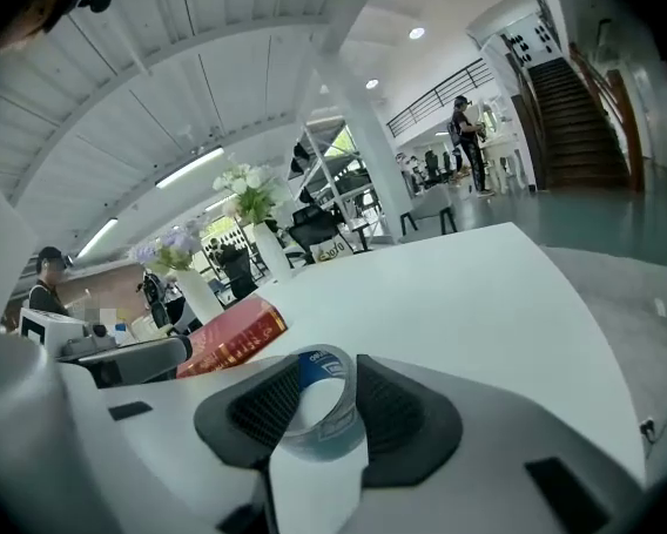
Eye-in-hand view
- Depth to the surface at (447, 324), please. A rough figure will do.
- 17 centimetres
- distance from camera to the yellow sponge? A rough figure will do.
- not visible
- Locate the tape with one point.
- (324, 370)
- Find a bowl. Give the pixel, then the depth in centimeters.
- not visible
